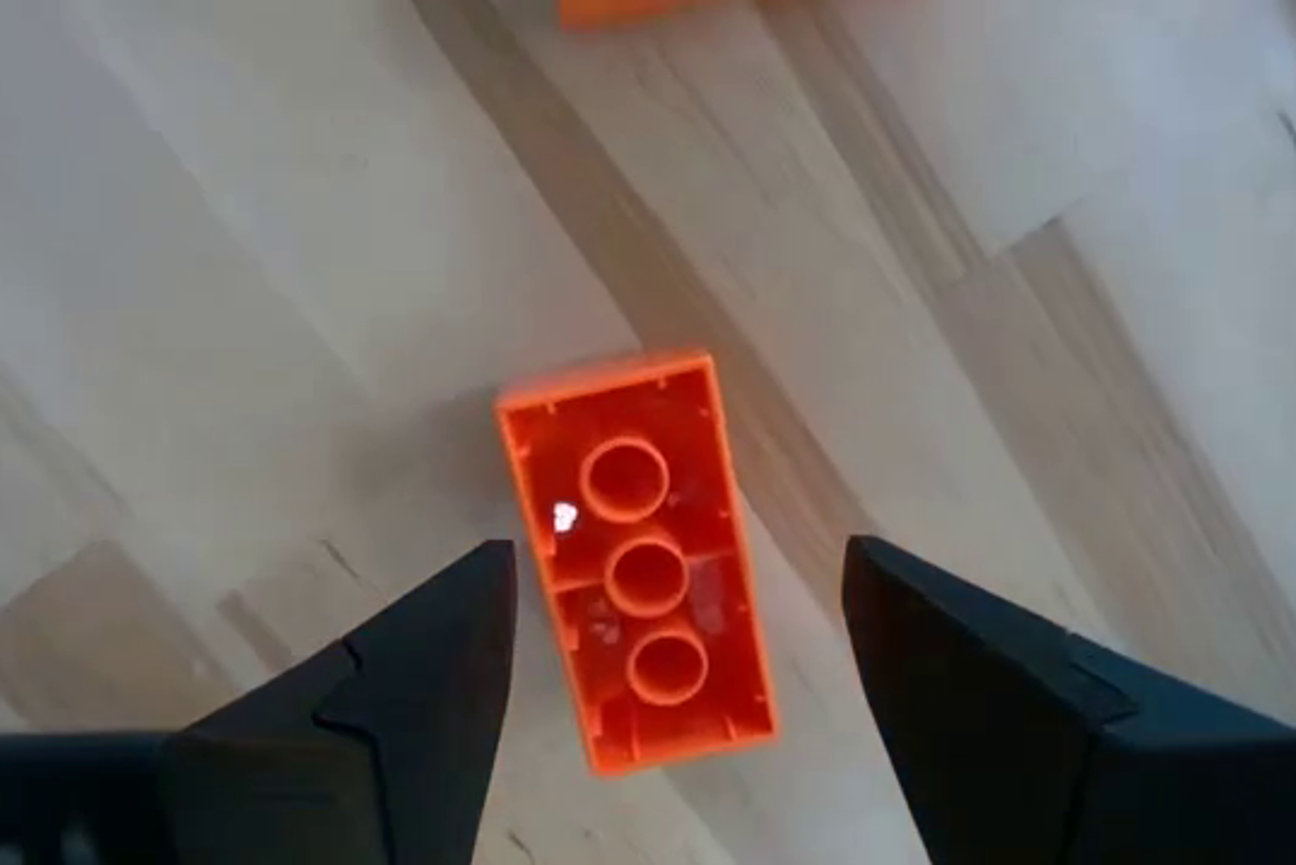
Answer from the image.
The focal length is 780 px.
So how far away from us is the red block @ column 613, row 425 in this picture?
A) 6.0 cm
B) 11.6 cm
B

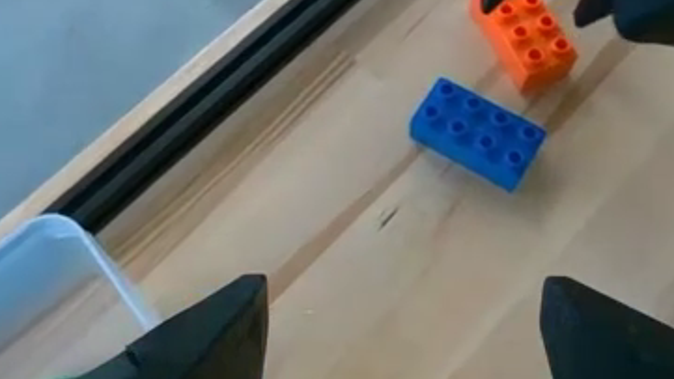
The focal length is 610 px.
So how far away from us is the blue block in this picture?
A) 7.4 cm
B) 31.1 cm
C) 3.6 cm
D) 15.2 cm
B

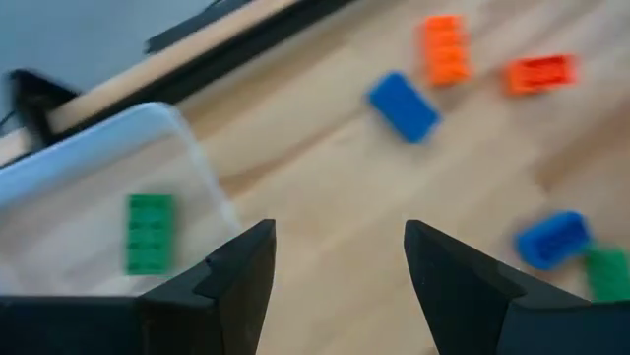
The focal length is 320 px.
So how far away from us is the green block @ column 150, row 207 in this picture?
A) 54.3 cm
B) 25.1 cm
B

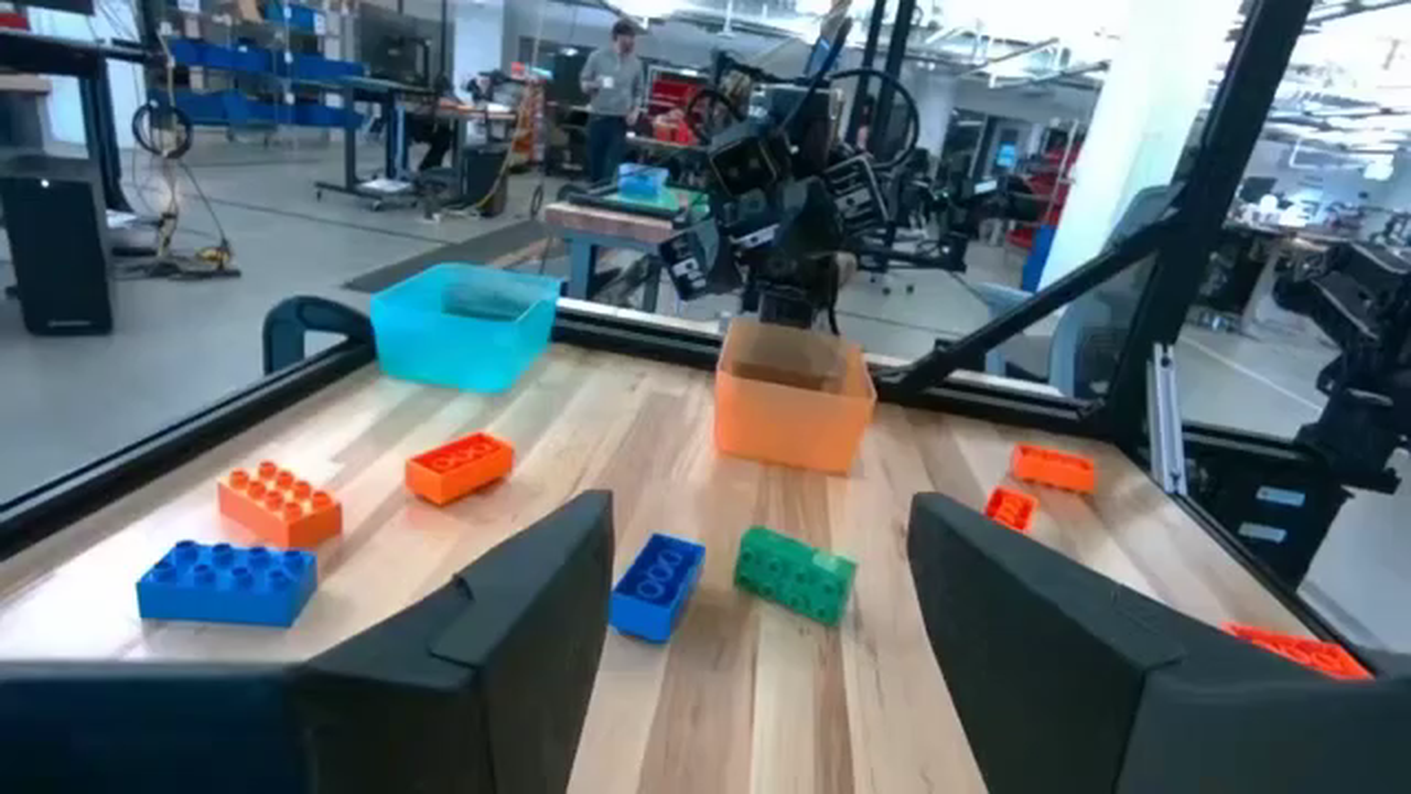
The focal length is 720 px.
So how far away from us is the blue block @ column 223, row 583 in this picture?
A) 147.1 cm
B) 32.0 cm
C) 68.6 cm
B

